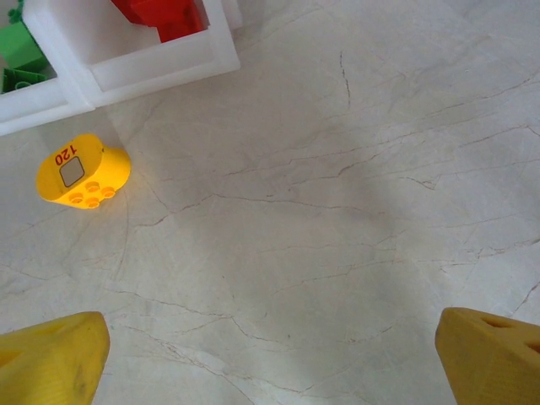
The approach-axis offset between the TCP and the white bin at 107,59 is 8 inches.
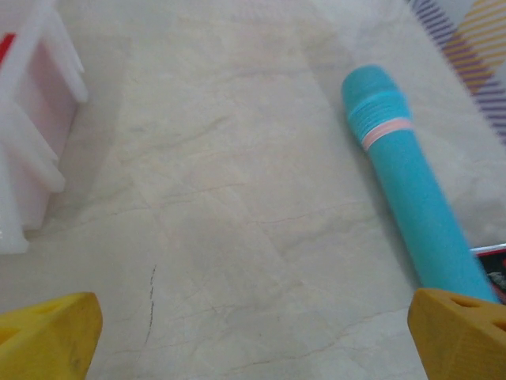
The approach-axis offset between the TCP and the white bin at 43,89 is 6 inches.
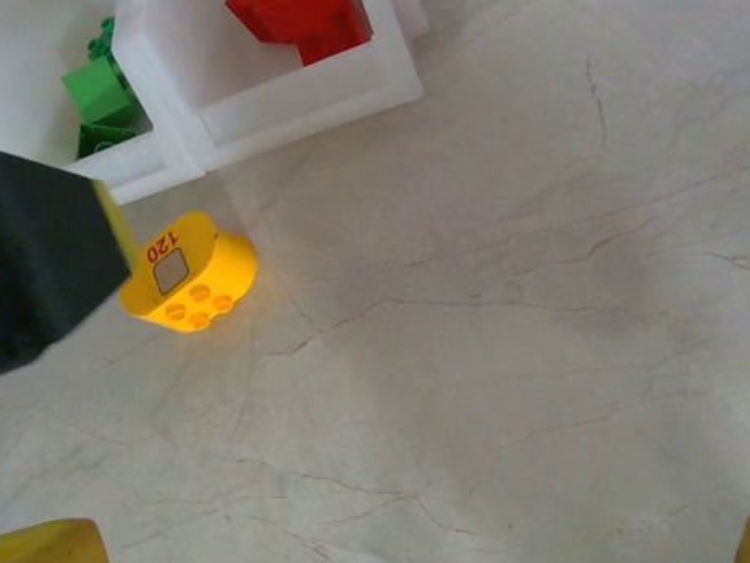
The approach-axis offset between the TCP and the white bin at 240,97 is 9 inches.
